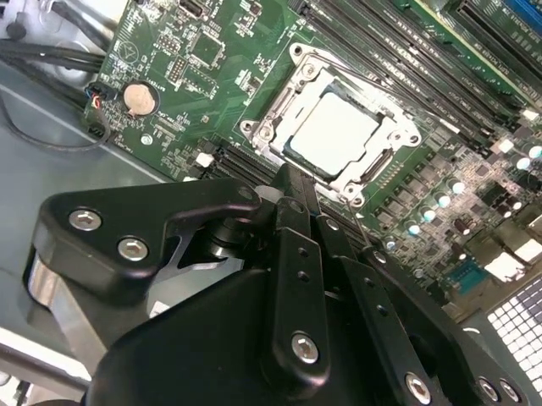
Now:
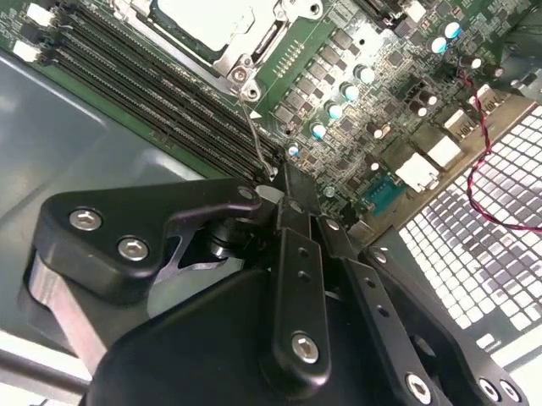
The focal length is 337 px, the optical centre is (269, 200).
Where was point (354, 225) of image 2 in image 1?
[444, 305]
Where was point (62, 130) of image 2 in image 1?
hidden
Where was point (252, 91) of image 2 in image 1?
[357, 199]
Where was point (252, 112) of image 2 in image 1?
[356, 214]
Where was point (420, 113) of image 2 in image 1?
[506, 215]
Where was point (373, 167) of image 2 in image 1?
[460, 257]
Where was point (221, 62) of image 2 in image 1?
[336, 182]
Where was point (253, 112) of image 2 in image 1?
[357, 214]
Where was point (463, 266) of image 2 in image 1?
out of view
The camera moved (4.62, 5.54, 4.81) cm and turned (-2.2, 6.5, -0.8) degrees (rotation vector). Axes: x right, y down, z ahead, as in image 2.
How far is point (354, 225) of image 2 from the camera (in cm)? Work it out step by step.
Match in image 1: (444, 305)
Lens distortion: small
With the camera's turn undone = (444, 305) rotated by (2.2, -6.5, 0.8) degrees = (395, 288)
Shift in y = 288 - 225 = 63 px
Pixels from centre = 288 - 200 = 88 px
Depth = (focal length * move down - pixels from centre * move ahead) / shift = (337 * 5.54 - 88 * 4.81) / 63 = (1866.98 - 423.28) / 63 = 1443.7 / 63 = 22.9 cm
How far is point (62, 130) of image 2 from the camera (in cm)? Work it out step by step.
Match in image 1: hidden, so can't triangulate
Depth ≈ 19.6 cm
